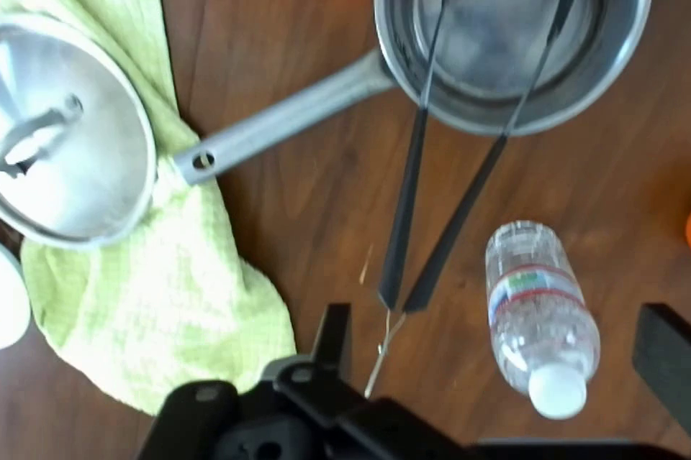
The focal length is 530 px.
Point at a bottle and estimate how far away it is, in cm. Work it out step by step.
Position in the image: (541, 322)
Edges: (491, 337), (584, 304)
Size in pixels = √((584 - 491)² + (337 - 304)²) = 99 px
True size ≈ 5.7 cm
Distance = focal length × true size / size in pixels = 530 × 5.7 / 99 = 30.5 cm
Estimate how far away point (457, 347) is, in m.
0.49
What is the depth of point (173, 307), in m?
0.48
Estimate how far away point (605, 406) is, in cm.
50.1
